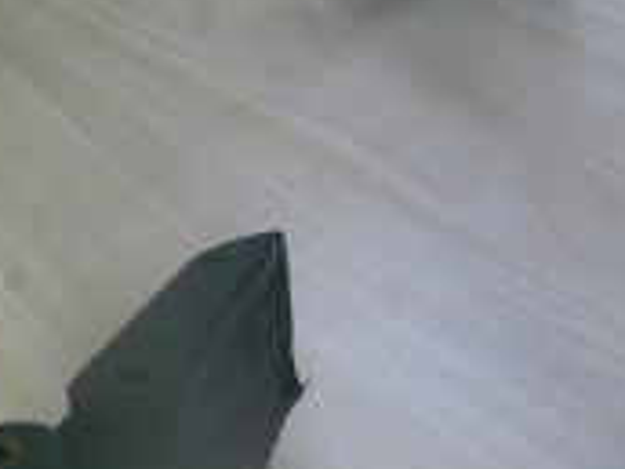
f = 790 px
Depth estimate for the spot at (190,147), please.

I'd say 224 millimeters.

I want to know how far the spot at (350,430) is from the camera.

Roughly 158 millimeters from the viewpoint.

Seen from the camera, which is farther off, the spot at (49,179) or the spot at (383,209)?

That's the spot at (49,179).

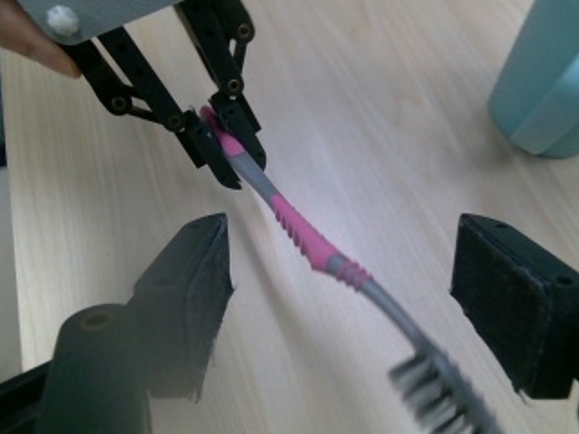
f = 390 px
Depth estimate for the spot at (534,127), please.

I'd say 175 millimeters.

I want to know how far the spot at (111,286) is from the camera.

Roughly 213 millimeters from the viewpoint.

Seen from the camera, which is farther off, the spot at (563,367) or the toothbrush at (308,237)?

That's the toothbrush at (308,237).

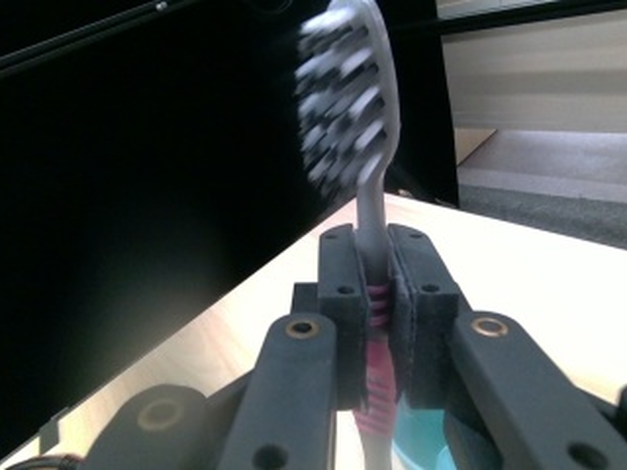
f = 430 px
Depth estimate for the brush at (349,100), please.

I'd say 80 millimeters.

I want to know how far the spot at (167,259) is from the camera.

Roughly 1168 millimeters from the viewpoint.

Seen from the camera, which is farther off, the spot at (437,67) or the spot at (122,106)?

That's the spot at (437,67).

